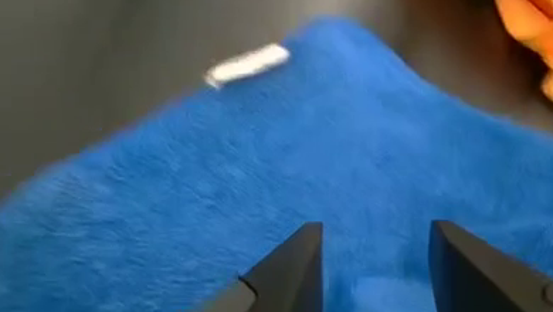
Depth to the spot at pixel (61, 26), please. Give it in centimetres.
The camera is 16.1 centimeters from the spot at pixel (61, 26).
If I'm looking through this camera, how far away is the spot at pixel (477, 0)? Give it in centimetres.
I'd estimate 27.7 centimeters.
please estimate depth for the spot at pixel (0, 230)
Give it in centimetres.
The spot at pixel (0, 230) sits about 12.2 centimeters away.
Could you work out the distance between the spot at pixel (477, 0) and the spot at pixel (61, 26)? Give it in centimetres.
Around 23.5 centimeters.
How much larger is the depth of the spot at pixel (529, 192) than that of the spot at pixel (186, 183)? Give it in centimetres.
Around 3.5 centimeters deeper.
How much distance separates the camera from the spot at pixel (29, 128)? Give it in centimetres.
About 13.9 centimeters.
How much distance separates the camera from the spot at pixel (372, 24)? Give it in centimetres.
22.4 centimeters.
